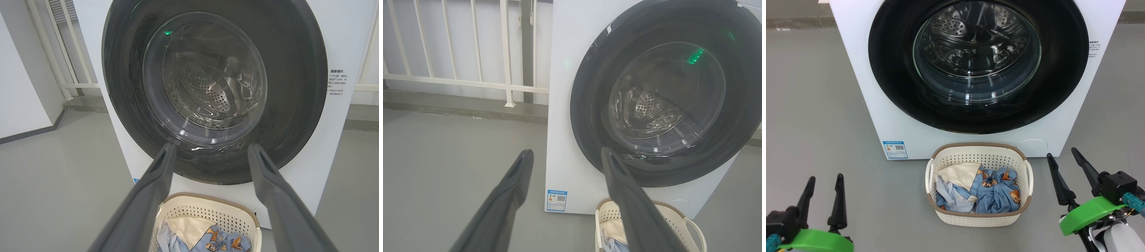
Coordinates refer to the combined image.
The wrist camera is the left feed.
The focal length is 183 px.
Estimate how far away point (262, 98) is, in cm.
36.3
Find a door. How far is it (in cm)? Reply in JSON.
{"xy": [295, 78], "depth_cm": 29.8}
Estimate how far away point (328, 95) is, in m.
0.329
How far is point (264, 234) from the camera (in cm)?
53.3
